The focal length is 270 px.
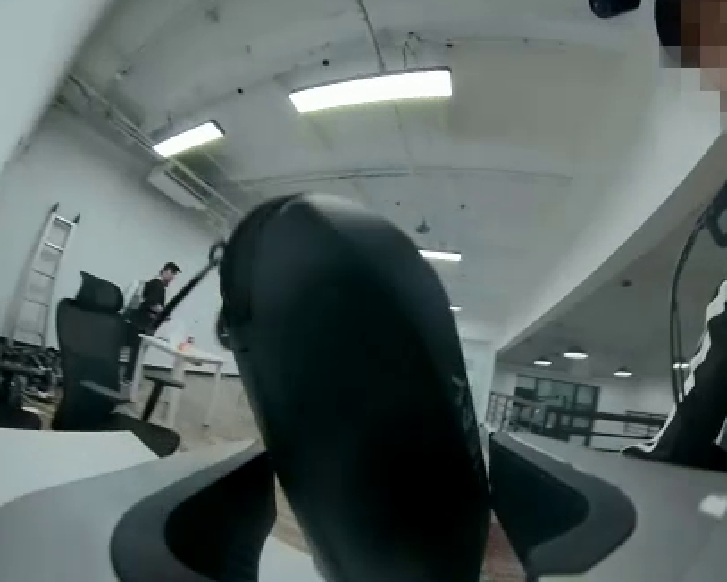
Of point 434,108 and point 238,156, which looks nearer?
point 434,108

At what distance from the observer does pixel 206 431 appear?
265.6 centimetres

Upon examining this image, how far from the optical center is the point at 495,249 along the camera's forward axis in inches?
164.65

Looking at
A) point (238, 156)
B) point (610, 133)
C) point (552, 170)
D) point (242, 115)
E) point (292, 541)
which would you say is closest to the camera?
point (292, 541)

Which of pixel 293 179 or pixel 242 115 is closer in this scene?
pixel 242 115

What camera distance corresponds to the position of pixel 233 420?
3.217 m

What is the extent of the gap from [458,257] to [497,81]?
283.7 cm

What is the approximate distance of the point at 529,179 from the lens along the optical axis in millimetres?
2509

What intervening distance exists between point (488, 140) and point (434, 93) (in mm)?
1039

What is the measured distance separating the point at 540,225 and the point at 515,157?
1311mm

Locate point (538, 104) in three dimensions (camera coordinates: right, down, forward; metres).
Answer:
(1.382, -1.559, 1.698)

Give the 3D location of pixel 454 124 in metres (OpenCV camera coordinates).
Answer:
(0.820, -1.578, 2.221)

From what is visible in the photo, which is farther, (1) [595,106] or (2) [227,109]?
(2) [227,109]

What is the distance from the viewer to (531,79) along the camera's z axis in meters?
1.521

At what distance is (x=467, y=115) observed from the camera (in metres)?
2.079

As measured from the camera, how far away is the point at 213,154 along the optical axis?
3.504m

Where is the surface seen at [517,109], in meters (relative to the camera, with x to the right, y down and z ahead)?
(1.254, -1.560, 1.832)

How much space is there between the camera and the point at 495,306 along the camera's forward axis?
509.3cm

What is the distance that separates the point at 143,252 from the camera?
12.017 feet

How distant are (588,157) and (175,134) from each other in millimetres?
4186

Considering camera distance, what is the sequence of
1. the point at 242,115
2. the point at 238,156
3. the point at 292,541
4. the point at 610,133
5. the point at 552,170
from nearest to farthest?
the point at 292,541 → the point at 610,133 → the point at 552,170 → the point at 242,115 → the point at 238,156

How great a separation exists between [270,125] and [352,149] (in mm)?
993

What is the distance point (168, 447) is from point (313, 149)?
3.234m
